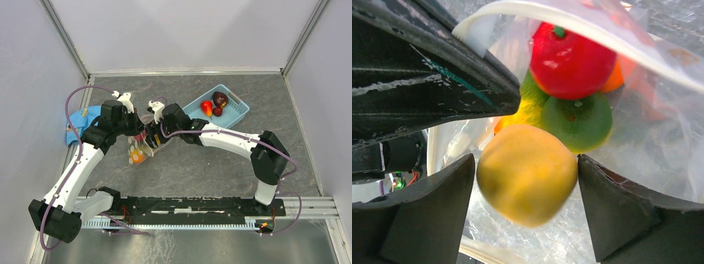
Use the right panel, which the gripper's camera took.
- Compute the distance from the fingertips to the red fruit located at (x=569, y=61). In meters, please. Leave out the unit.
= 0.079
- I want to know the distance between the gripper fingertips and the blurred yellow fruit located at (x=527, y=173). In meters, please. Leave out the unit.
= 0.038
